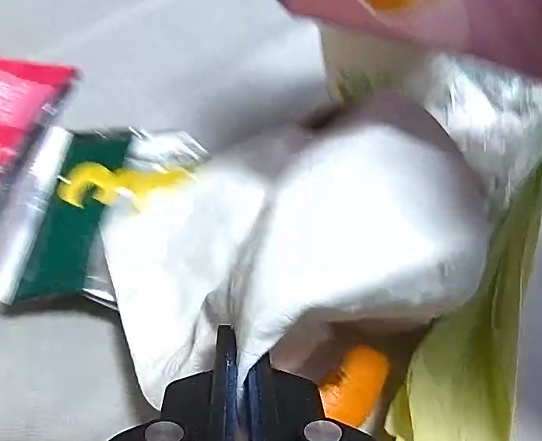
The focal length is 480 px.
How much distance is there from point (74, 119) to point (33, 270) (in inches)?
4.46

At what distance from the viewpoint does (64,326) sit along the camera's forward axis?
0.674 ft

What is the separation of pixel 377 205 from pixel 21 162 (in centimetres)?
20.7

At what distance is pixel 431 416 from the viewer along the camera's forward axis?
0.549ft

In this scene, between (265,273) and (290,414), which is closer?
(290,414)

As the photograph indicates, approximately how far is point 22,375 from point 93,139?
0.433ft

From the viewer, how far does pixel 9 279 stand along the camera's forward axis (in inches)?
7.80

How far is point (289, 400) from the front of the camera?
9.1 centimetres

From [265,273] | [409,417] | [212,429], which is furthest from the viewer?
[409,417]

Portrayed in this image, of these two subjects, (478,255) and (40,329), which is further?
(40,329)

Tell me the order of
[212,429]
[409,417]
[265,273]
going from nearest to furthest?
1. [212,429]
2. [265,273]
3. [409,417]

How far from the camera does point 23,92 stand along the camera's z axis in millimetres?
279

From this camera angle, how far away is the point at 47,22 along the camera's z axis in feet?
1.097

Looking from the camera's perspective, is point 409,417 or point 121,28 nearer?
point 409,417

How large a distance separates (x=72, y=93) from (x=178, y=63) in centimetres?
7.3

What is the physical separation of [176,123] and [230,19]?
11.0cm

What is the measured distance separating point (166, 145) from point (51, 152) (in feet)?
0.221

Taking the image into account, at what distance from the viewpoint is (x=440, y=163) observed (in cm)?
14.6

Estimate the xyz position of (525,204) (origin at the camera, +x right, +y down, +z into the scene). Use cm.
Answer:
(11.7, -0.7, 19.9)

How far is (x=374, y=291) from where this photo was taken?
12.8 cm

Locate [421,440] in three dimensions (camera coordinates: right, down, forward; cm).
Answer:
(5.8, 8.2, 16.1)

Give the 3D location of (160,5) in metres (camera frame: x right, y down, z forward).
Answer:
(-0.084, -0.168, 0.340)

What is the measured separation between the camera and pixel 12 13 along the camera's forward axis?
1.135 feet
